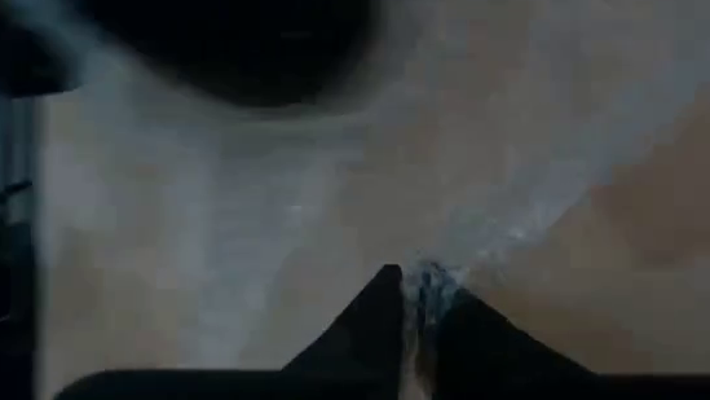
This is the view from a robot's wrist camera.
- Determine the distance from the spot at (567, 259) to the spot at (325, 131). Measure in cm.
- Roughly 11.5 cm.
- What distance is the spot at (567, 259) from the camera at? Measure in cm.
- Maybe 12.9 cm.
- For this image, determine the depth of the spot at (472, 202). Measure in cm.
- About 15.1 cm from the camera.
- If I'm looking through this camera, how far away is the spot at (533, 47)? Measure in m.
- Depth: 0.153 m.
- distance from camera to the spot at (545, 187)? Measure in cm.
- Close to 13.9 cm.
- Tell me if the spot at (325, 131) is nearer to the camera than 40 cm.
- yes
